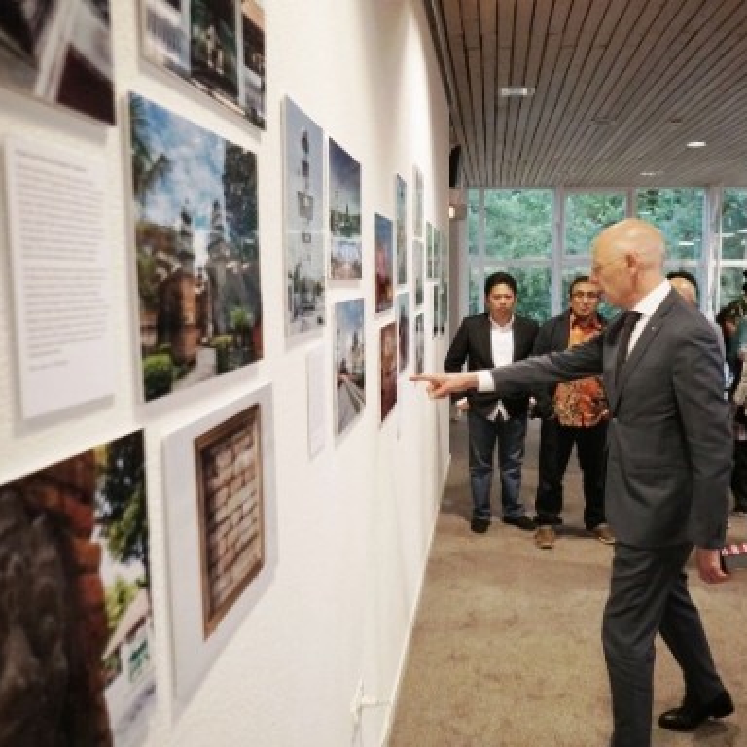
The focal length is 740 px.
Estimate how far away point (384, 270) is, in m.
2.311
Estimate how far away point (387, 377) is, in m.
2.434
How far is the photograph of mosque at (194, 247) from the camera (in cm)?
84.2
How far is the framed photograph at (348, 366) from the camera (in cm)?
176.2
